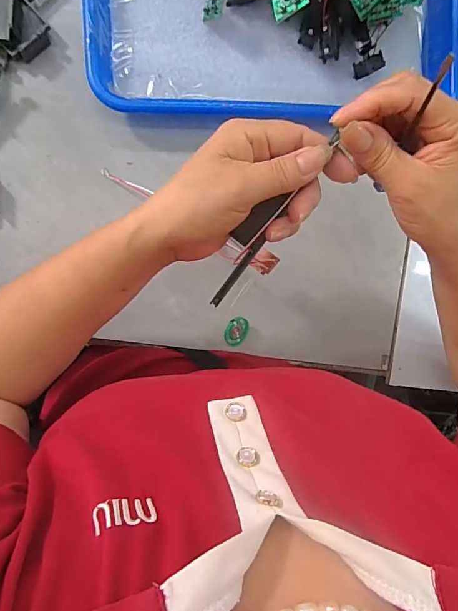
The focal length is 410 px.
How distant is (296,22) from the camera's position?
0.382 metres

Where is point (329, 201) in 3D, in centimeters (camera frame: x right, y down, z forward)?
(9.5, -9.6, 38.8)

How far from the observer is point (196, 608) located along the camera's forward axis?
0.149m

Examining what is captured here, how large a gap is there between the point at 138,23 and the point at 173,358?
0.945 ft

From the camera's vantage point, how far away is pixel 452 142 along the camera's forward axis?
0.234m

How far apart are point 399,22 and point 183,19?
0.668ft

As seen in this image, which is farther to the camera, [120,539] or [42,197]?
[42,197]

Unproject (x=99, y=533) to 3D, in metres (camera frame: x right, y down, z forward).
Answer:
(-0.060, 0.107, 0.184)

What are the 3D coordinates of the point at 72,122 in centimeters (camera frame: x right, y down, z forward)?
(-13.5, -15.7, 36.6)

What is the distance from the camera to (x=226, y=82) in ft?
1.228

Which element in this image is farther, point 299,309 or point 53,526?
point 299,309

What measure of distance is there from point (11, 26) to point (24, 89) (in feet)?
0.141

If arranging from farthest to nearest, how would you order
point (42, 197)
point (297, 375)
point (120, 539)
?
point (42, 197), point (297, 375), point (120, 539)

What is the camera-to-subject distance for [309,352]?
0.396 meters

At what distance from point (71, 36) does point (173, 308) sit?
24.8 centimetres

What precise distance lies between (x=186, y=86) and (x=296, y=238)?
164 mm

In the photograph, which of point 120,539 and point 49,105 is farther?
point 49,105

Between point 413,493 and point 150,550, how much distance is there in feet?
0.449

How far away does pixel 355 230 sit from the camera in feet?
1.310

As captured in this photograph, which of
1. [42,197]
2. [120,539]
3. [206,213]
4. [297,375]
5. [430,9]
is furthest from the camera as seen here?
[430,9]

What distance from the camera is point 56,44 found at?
36.3cm

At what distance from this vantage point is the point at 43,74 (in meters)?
0.362

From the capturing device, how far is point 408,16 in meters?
0.401
